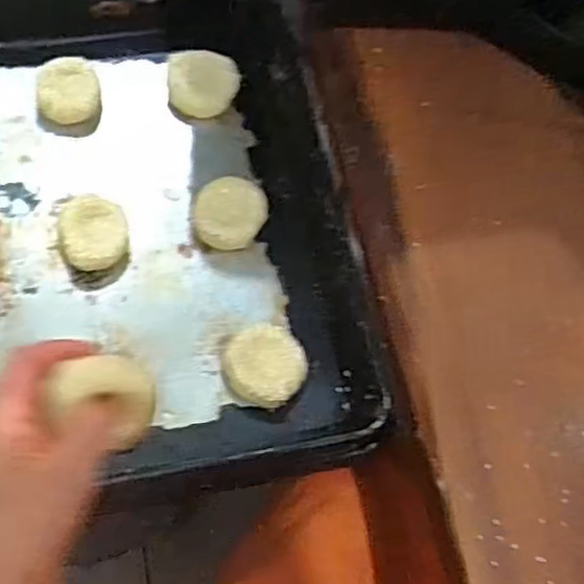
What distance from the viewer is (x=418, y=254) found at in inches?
19.03

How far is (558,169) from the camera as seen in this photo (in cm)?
54.1

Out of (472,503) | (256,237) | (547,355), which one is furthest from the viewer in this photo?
(256,237)

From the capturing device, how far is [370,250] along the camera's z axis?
498 millimetres

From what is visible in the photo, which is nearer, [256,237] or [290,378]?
[290,378]

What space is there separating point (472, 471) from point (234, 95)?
360 millimetres

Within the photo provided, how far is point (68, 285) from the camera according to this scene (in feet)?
1.676

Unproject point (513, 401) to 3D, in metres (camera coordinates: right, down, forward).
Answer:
(0.135, 0.071, 0.448)

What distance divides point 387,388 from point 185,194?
234mm

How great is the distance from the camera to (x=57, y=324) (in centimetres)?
49.7

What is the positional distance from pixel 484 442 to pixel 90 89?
401 millimetres

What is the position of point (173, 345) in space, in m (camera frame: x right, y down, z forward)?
(-0.090, 0.042, 0.517)

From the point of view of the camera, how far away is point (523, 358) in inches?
17.86

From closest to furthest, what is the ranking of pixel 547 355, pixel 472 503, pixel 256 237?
pixel 472 503 < pixel 547 355 < pixel 256 237

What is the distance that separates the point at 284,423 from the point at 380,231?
0.502 ft

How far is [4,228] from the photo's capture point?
52.2 centimetres

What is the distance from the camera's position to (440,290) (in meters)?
0.473

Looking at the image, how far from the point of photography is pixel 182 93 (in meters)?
0.602

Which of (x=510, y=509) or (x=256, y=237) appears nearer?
(x=510, y=509)

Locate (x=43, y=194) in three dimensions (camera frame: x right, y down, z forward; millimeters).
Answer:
(-198, -75, 544)

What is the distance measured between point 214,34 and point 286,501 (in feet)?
1.284

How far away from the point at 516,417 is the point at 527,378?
25 mm
